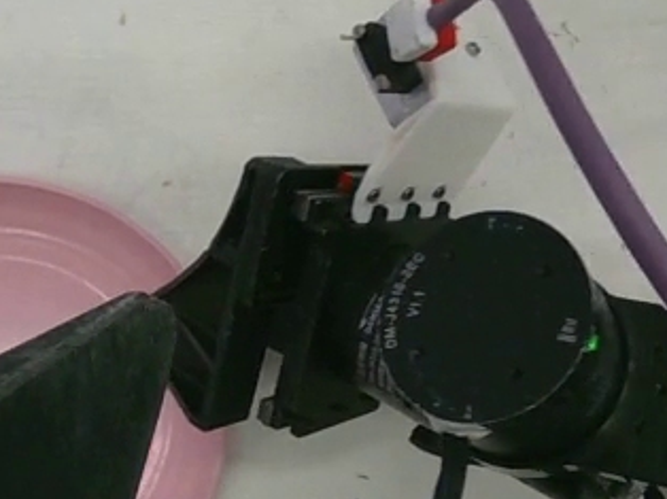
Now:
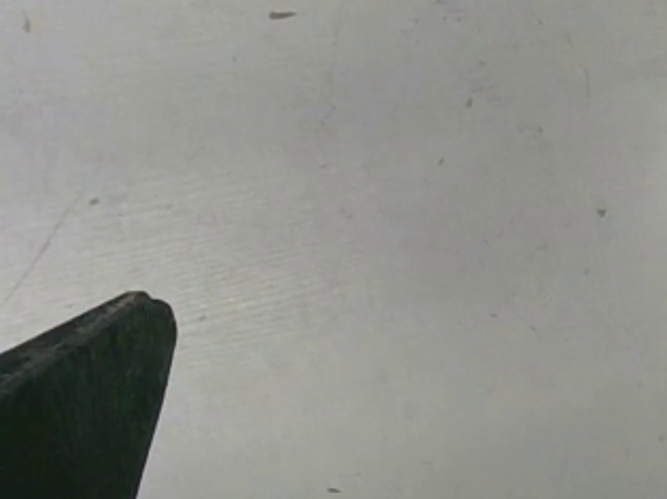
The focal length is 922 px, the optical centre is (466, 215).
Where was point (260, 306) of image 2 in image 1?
hidden
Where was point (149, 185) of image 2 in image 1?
[218, 175]
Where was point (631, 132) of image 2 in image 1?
[655, 177]
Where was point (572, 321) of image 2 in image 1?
hidden
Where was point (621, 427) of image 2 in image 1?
hidden
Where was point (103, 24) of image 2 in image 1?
[190, 27]
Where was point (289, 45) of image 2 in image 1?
[356, 65]
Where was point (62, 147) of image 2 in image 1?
[143, 132]
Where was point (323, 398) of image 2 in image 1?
hidden
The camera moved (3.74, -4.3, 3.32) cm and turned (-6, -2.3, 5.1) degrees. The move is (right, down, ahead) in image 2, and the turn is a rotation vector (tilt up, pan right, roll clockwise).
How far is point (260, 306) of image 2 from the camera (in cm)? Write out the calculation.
Same point in image 1: hidden, so can't triangulate
Depth by eye: about 41.5 cm
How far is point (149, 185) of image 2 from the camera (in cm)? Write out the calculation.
Same point in image 1: (218, 175)
Lens distortion: small
Without the rotation = (218, 175) rotated by (6, 2.3, -5.1) degrees = (248, 99)
Shift in x = 248 - 149 = 99 px
Pixels from centre = 248 - 466 = -218 px
Depth = (focal length * move right - pixels from centre * move ahead) / shift = (922 * 3.74 - (-218) * 3.32) / 99 = (3448.28 - (-723.76)) / 99 = 4172.04 / 99 = 42.1 cm
